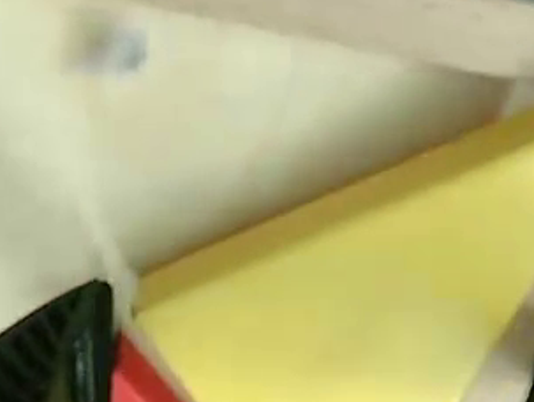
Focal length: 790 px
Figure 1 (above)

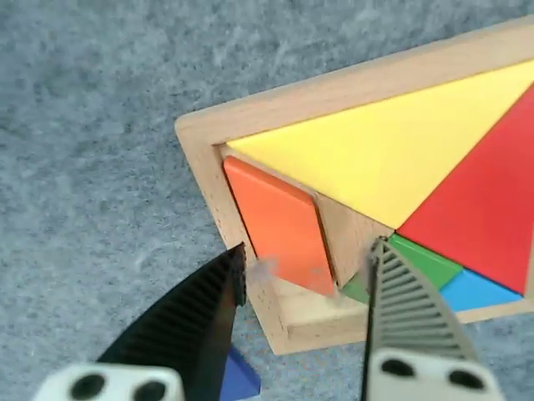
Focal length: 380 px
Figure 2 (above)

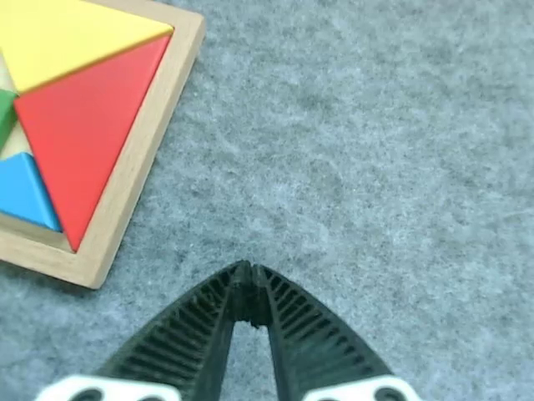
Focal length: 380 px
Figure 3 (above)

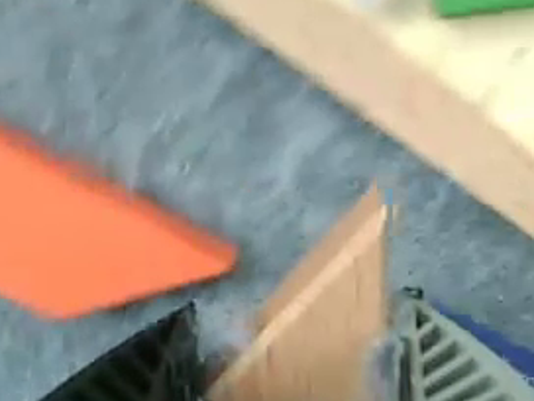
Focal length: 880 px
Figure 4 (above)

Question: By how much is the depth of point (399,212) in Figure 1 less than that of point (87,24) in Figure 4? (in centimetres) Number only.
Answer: 4.2

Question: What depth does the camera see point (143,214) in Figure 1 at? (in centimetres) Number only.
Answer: 11.6

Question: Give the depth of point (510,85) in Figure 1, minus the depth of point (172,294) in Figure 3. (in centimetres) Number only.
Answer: -3.5

